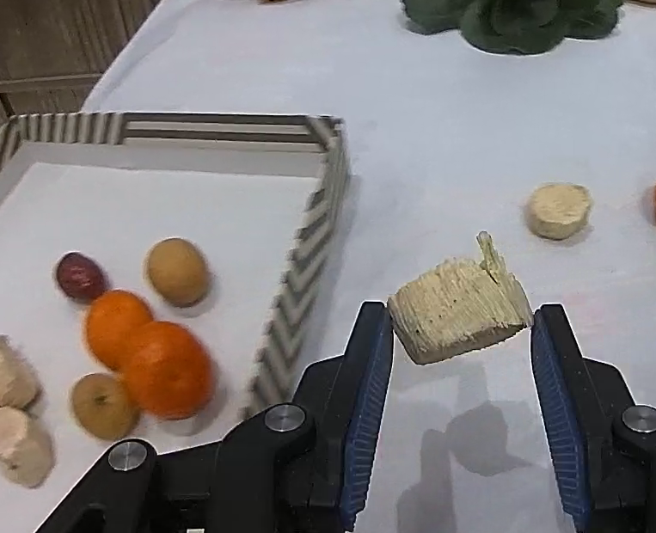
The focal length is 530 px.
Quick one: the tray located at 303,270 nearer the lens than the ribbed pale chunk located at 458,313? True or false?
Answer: false
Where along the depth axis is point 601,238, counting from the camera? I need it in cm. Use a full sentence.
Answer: Along the camera's viewing axis, point 601,238 is 21.2 cm out.
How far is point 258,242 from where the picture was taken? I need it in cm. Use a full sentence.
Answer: Point 258,242 lies at roughly 23.8 cm from the camera.
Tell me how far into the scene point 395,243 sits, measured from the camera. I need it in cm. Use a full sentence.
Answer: The camera depth at point 395,243 is 23.0 cm.
